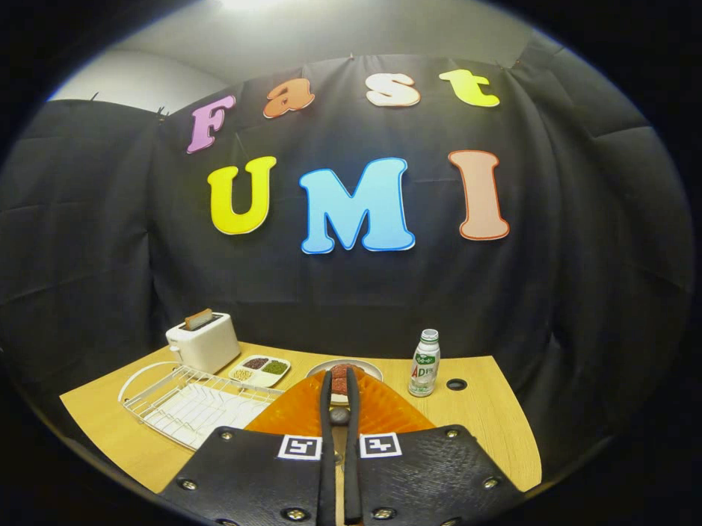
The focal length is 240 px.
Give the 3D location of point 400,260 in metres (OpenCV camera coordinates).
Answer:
(0.137, -0.009, 0.672)

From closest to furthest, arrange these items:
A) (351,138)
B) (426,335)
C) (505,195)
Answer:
1. (426,335)
2. (505,195)
3. (351,138)

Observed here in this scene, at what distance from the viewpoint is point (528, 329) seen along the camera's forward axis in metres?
0.62

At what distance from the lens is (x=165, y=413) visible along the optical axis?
0.33m

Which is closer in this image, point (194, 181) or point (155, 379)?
point (155, 379)

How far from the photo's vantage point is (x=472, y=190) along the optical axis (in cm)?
60.8

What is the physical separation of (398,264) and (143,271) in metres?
1.09

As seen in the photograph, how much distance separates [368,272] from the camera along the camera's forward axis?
69.8cm

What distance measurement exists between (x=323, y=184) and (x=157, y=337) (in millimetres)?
1117

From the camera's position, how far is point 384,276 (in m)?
0.69

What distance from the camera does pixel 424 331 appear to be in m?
0.47

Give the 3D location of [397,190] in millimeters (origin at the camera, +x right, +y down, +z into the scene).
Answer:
(131, -232, 652)

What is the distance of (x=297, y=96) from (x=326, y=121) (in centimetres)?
20.8

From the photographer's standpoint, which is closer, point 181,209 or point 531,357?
point 531,357

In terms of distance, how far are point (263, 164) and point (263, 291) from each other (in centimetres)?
50.5

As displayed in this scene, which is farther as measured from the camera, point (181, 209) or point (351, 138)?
point (181, 209)

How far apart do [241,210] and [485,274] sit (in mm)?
816

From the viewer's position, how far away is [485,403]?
0.40m

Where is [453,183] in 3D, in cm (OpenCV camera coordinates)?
(28.9, -25.9, 61.7)

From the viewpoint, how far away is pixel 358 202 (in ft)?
2.24

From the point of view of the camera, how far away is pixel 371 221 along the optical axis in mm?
679

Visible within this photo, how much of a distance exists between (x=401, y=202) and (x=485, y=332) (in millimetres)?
510

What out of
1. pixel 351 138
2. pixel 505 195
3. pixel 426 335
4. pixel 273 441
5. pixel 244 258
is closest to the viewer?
pixel 273 441
